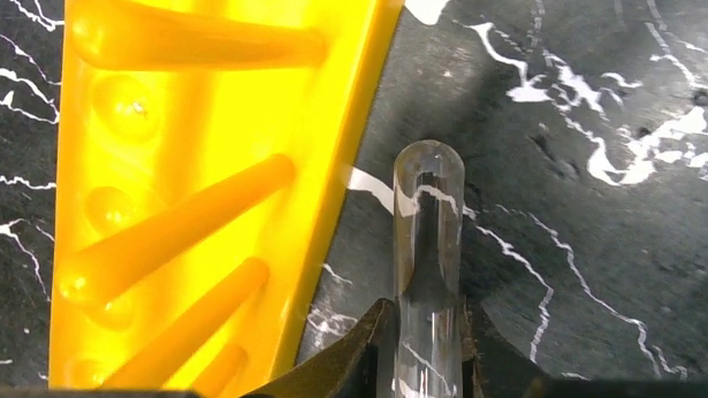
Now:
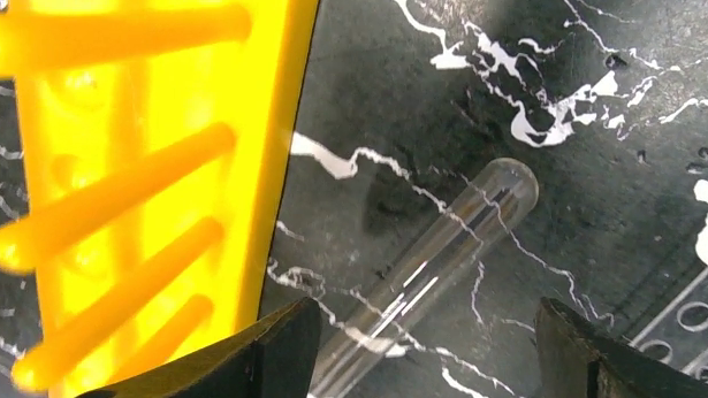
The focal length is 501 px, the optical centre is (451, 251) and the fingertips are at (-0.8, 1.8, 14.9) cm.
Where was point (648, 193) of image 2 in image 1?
out of view
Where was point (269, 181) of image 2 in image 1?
[326, 218]
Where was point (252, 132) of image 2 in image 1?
[315, 165]
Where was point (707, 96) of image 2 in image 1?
out of view
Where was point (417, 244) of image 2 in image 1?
[476, 289]
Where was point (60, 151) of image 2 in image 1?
[99, 183]
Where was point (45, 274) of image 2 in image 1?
[61, 321]
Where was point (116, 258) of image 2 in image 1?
[147, 304]
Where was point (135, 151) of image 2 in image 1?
[184, 185]
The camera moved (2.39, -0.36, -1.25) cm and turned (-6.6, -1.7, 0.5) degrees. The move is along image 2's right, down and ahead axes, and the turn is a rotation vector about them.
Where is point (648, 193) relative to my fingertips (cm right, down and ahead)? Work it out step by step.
Same point in image 1: out of view, so can't triangulate
Depth by eye ≈ 14.8 cm
Right of the camera = (x − centre x) × depth / focal length = (648 − 451) × 14.8 / 501 = 5.8 cm
Down from the camera = (y − centre y) × depth / focal length = (193 − 251) × 14.8 / 501 = -1.7 cm
Offset = (right, down, depth) − fingertips = (5.8, -1.7, 14.8) − (-0.8, 1.8, 14.9) = (6.6, -3.5, -0.1) cm
Would closing now pinch that exact spot? no
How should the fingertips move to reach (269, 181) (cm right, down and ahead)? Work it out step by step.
Same point in image 1: (326, 218)
Lens distortion: small
Without the rotation = (326, 218) rotated by (6.6, 1.7, -0.5) degrees = (340, 161)
Shift in x = 340 − 269 = 71 px
Pixels from centre = 340 − 451 = -111 px
Depth = (focal length × move right − pixels from centre × move ahead) / shift = (501 × 2.39 − (-111) × (-1.25)) / 71 = (1197.39 − 138.75) / 71 = 1058.64 / 71 = 14.9 cm
Right of the camera = (x − centre x) × depth / focal length = (269 − 451) × 14.9 / 501 = -5.4 cm
Down from the camera = (y − centre y) × depth / focal length = (181 − 251) × 14.9 / 501 = -2.1 cm
Offset = (right, down, depth) − fingertips = (-5.4, -2.1, 14.9) − (-0.8, 1.8, 14.9) = (-4.6, -3.9, 0.0) cm
Would closing now pinch that exact spot? no
